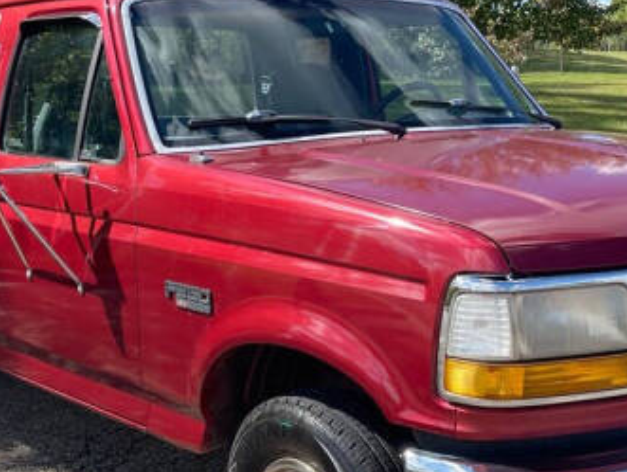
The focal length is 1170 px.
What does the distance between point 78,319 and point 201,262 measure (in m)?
0.82

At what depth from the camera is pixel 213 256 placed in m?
3.41

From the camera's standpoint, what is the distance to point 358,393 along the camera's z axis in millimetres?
3135

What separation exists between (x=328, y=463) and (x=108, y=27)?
5.95 ft

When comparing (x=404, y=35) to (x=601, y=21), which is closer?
(x=404, y=35)

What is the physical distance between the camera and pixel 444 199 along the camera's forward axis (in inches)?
116

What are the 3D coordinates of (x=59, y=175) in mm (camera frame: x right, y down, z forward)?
(-867, -204, 4047)

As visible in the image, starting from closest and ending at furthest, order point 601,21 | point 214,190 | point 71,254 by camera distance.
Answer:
point 214,190 < point 71,254 < point 601,21

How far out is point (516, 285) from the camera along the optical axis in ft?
8.69

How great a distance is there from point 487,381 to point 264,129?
1467 mm

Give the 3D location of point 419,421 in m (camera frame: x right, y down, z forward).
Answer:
(0.26, 0.45, 2.81)

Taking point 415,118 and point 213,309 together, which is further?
point 415,118

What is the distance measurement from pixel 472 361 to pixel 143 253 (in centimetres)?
136

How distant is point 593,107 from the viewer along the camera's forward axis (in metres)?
25.2

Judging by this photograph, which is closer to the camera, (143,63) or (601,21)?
(143,63)

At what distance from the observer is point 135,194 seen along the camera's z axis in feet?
12.2

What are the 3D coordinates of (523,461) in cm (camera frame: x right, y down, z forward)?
(51, 55, 280)

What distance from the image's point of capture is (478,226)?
107 inches

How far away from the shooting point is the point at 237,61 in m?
4.03

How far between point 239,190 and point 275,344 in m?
0.47

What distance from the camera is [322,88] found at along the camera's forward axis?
4.11 meters

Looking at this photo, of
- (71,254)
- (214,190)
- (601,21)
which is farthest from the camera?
(601,21)

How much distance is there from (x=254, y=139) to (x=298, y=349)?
954 millimetres
